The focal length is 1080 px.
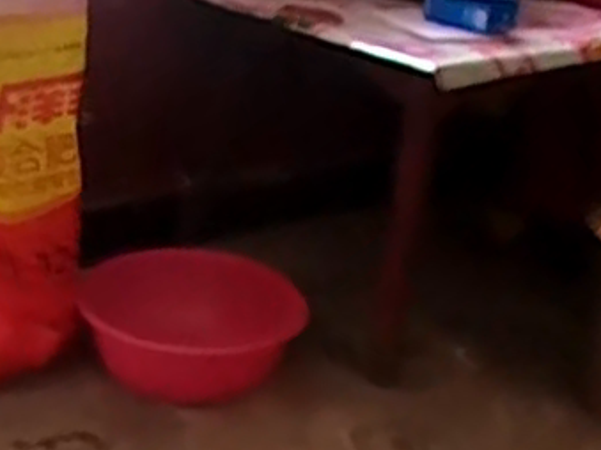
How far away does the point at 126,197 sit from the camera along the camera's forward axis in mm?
2246

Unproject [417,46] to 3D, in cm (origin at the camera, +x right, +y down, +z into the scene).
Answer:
(17.7, -27.0, 164.8)

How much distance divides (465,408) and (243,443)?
0.351 metres

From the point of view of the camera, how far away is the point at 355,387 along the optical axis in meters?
1.702

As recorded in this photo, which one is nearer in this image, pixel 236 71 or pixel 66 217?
pixel 66 217

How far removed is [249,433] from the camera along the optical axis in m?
1.583

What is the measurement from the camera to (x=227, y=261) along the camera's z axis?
1670 mm

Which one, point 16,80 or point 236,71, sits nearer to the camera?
point 16,80

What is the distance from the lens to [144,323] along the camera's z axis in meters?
1.628

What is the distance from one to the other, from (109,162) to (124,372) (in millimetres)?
708

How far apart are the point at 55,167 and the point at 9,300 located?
203mm

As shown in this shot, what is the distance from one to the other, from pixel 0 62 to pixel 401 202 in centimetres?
70.0

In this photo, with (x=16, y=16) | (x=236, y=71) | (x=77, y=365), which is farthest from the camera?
(x=236, y=71)

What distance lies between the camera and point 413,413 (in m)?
1.647

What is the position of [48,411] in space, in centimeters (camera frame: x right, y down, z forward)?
(-36.3, 27.0, 153.7)

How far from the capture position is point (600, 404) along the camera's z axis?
1815 mm

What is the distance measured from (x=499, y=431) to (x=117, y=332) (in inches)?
23.34

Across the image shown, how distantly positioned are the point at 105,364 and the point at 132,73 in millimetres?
722

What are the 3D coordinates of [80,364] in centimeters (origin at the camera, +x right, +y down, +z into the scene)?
(-32.9, 20.8, 159.7)

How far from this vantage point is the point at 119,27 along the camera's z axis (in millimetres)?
2066

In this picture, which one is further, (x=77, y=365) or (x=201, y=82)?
(x=201, y=82)

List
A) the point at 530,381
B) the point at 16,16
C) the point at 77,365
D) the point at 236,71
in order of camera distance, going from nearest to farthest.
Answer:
the point at 16,16, the point at 77,365, the point at 530,381, the point at 236,71

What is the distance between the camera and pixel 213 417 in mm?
1606
